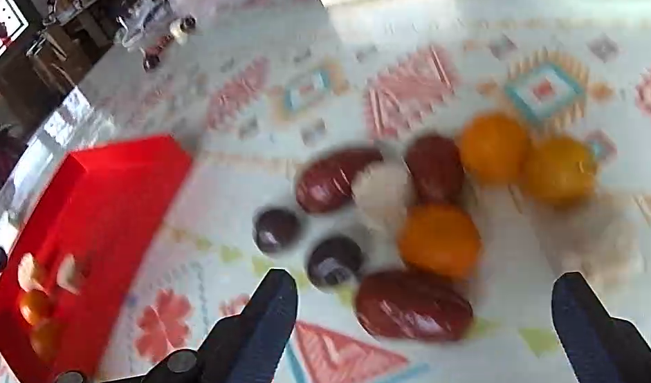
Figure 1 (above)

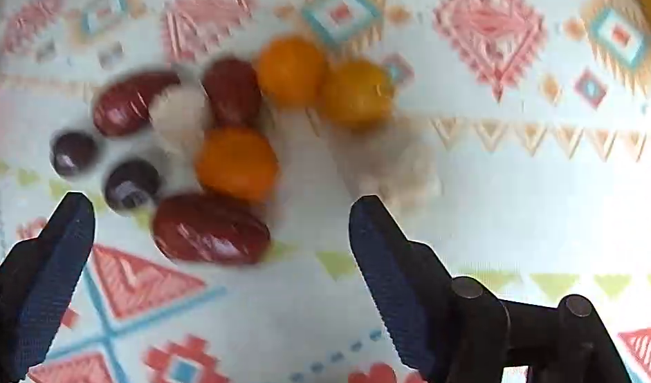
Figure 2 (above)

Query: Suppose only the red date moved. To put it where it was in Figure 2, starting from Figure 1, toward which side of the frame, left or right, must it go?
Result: left
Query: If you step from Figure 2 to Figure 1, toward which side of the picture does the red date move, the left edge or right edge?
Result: right edge
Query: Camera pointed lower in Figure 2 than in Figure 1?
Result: yes
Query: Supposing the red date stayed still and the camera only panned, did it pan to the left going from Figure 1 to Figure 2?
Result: no
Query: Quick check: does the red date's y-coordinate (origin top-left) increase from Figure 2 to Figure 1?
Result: yes
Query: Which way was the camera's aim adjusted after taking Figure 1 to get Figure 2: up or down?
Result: down
